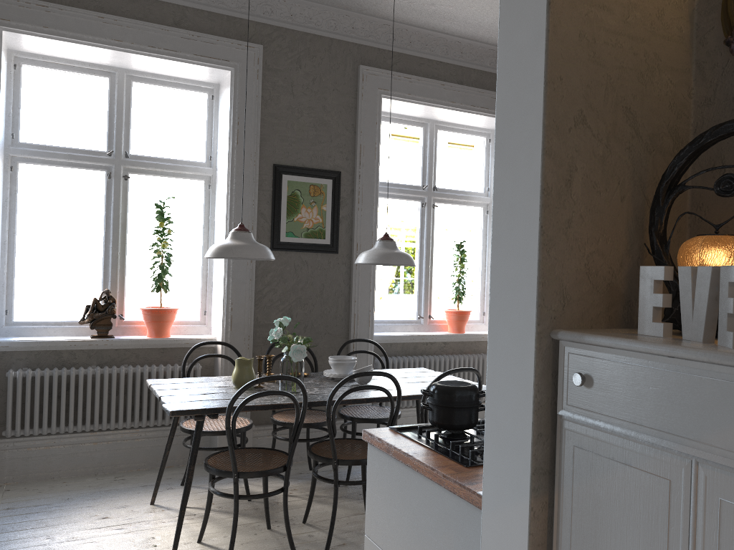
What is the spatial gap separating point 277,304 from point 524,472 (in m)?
3.39

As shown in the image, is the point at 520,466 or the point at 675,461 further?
the point at 520,466

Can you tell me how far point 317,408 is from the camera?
186 inches

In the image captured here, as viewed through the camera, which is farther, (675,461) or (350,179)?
(350,179)

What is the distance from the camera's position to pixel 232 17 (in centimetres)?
438

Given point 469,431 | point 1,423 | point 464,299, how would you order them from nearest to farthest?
point 469,431 < point 1,423 < point 464,299

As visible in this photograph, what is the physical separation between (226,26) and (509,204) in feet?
11.8

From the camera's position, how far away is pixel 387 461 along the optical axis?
6.74 feet

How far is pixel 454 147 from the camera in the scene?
990 centimetres

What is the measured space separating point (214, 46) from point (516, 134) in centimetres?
346

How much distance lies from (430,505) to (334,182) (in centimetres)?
327

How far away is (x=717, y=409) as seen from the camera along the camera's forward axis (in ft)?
3.33

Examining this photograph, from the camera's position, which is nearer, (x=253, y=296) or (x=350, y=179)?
(x=253, y=296)

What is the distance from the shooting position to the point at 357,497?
156 inches

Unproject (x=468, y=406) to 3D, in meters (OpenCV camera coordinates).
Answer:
(0.24, 0.43, 2.08)

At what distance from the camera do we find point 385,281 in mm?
9390

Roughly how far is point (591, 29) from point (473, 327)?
452 centimetres

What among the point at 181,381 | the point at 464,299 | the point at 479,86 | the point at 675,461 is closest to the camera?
the point at 675,461

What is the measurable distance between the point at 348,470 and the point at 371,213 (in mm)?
1893

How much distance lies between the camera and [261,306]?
178 inches

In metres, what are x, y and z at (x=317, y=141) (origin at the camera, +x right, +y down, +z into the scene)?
(-0.57, -0.99, 4.68)

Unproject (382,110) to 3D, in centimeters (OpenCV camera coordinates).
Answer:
(-10, -137, 530)

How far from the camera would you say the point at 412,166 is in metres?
9.57
